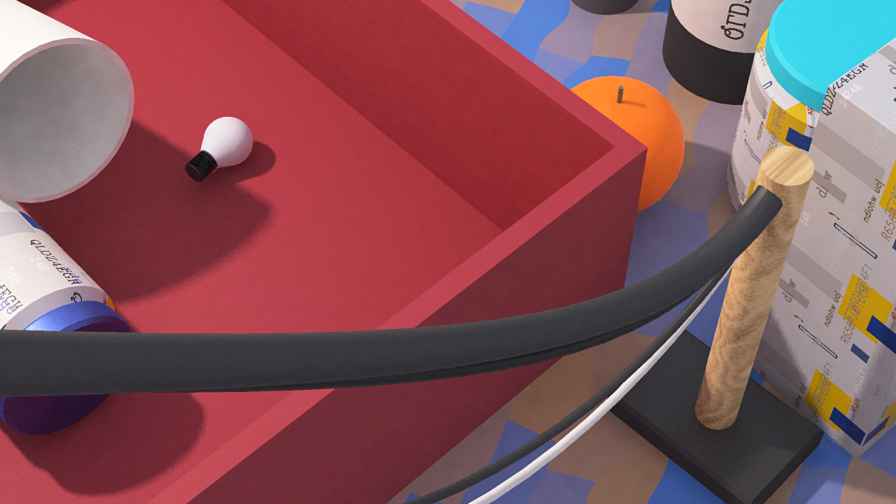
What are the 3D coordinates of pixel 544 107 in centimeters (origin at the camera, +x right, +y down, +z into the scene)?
(4.2, -6.4, 64.7)

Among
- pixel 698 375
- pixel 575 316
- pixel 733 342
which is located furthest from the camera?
pixel 698 375

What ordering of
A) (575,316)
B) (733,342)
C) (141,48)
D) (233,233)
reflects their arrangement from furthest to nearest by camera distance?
(141,48), (233,233), (733,342), (575,316)

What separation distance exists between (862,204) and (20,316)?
0.349 m

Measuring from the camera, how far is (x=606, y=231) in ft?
2.116

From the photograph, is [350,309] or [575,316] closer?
[575,316]

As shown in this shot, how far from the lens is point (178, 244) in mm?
736

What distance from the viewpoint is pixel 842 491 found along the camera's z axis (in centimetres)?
65.8

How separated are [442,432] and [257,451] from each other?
134 millimetres

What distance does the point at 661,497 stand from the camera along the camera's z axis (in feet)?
2.152

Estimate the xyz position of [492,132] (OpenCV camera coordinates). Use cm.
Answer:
(2.1, -5.6, 69.4)

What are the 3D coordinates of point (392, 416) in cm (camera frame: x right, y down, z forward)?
(-2.3, 6.7, 60.1)

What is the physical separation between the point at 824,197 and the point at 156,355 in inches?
14.47

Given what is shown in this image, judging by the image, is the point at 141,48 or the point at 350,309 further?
the point at 141,48

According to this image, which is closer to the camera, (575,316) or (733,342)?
(575,316)

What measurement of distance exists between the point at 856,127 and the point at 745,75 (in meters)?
0.239

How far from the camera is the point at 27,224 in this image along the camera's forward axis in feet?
2.191

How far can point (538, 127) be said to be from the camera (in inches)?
25.96

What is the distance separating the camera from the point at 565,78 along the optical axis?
0.810 meters

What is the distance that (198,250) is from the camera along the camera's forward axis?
0.734 metres

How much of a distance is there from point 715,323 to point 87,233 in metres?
0.316

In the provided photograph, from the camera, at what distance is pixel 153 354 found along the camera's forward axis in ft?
0.923

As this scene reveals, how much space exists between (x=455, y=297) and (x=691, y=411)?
0.150 metres
